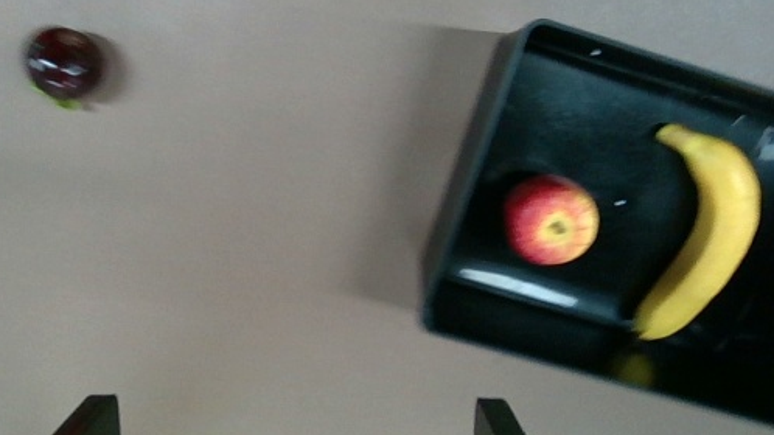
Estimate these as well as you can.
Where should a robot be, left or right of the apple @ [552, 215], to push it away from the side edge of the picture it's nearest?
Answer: right
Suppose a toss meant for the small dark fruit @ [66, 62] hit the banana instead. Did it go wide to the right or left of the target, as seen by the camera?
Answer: right
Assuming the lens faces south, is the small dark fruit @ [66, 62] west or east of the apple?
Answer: east
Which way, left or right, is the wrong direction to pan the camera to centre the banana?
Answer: left
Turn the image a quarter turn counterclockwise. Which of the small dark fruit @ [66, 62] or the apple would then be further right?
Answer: the apple
